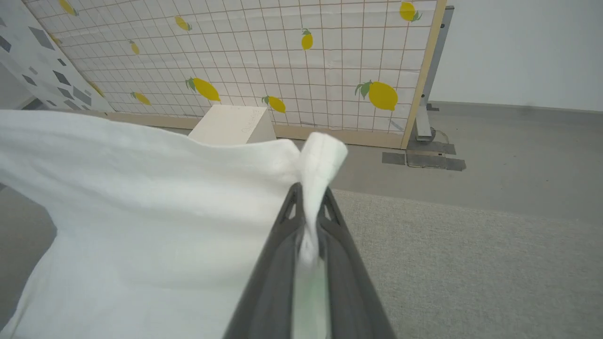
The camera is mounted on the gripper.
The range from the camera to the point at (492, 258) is 215 mm.
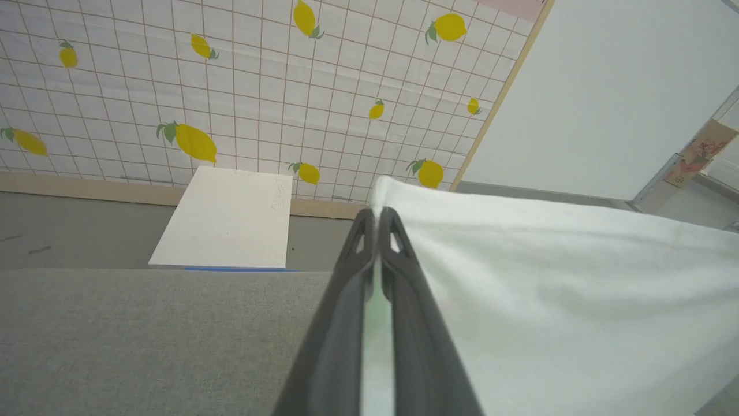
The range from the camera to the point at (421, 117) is 681 mm.
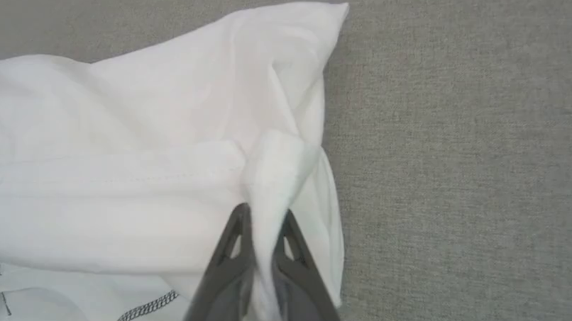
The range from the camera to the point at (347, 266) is 170 mm.
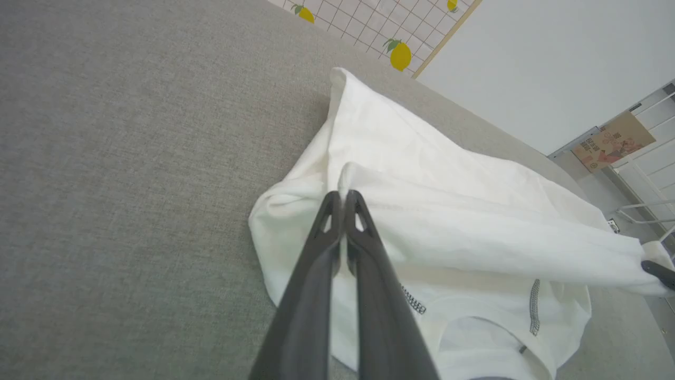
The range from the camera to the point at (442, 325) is 191 mm.
